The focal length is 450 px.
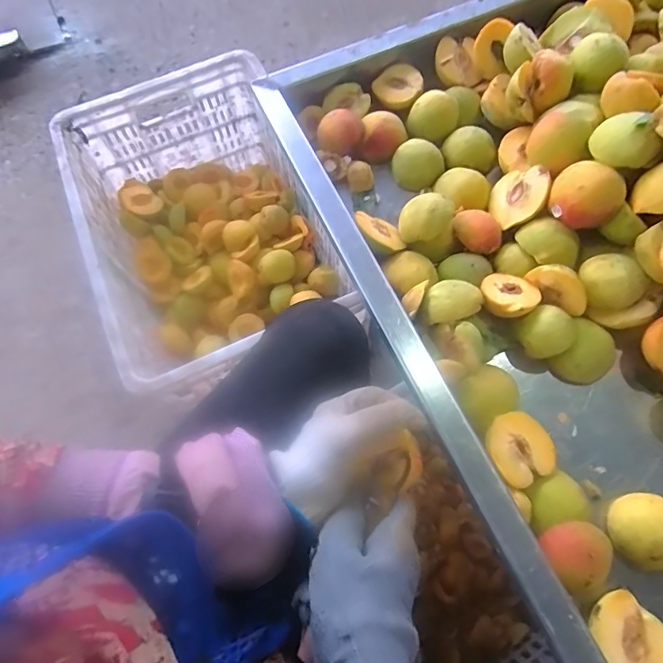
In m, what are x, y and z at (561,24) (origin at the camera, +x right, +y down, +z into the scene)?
(0.246, -0.328, 0.484)

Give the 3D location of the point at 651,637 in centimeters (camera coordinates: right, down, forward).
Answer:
(22.4, 21.4, 31.7)

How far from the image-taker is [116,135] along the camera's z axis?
836 mm

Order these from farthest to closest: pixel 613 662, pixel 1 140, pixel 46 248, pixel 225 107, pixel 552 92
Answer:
pixel 1 140
pixel 46 248
pixel 225 107
pixel 552 92
pixel 613 662

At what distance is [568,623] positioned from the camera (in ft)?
0.987

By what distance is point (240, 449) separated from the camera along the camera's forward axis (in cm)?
31.1

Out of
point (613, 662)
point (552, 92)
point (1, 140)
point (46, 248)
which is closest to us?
point (613, 662)

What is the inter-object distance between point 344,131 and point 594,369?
1.178 feet

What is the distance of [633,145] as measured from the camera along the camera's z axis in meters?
0.382

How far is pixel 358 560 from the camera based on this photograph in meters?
0.283

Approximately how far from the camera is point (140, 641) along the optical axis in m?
0.212

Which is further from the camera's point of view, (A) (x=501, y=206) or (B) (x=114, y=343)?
(B) (x=114, y=343)

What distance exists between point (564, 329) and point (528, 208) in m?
0.124

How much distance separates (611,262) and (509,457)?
0.197 metres

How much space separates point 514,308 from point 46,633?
0.376 m

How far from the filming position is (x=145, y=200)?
893 millimetres

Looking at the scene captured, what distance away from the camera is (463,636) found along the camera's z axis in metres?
0.570

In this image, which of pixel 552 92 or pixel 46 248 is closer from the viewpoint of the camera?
pixel 552 92

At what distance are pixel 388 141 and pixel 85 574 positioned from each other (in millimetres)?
480

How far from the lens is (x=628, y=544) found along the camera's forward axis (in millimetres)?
347

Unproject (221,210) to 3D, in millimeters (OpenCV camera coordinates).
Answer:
(-216, -238, 886)

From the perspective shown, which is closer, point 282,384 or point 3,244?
point 282,384

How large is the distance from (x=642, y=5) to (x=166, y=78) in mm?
698
